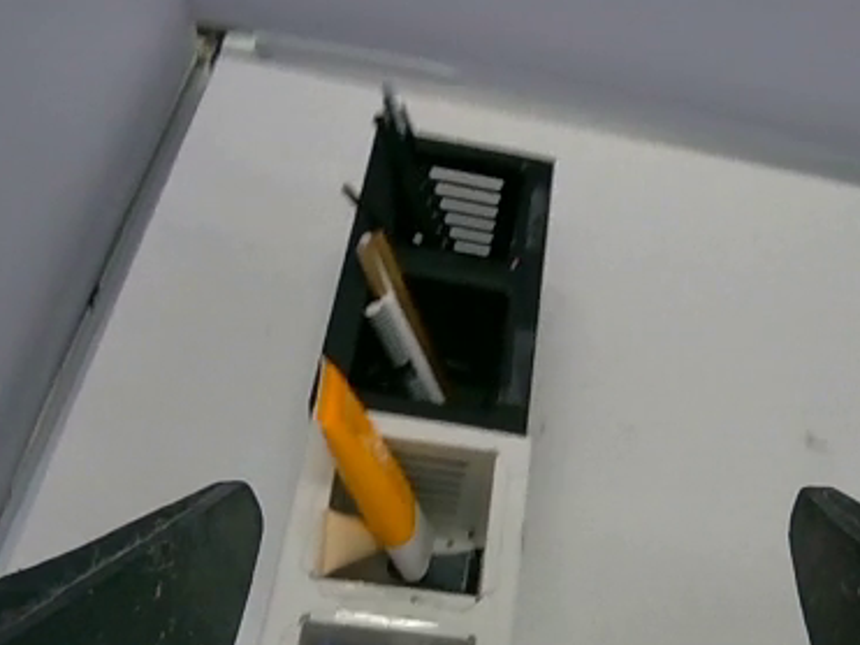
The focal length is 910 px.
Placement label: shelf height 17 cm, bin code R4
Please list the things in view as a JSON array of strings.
["black organiser", "white organiser", "orange tube with a white end", "brown stick-like item", "white stick-like item", "dark pen-like items", "beige object", "white surface", "dark gripper fingers"]
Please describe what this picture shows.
The picture shows a black and a white compartmented organiser holding pens, an orange tube and other slender items on a white surface, with dark gripper fingers at the lower edges.
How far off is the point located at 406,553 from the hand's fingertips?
~29.5 centimeters
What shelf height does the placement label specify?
The placement label specifies a shelf height of 17 cm.
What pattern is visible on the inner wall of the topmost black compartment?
It displays a row of parallel, light-coloured slots.
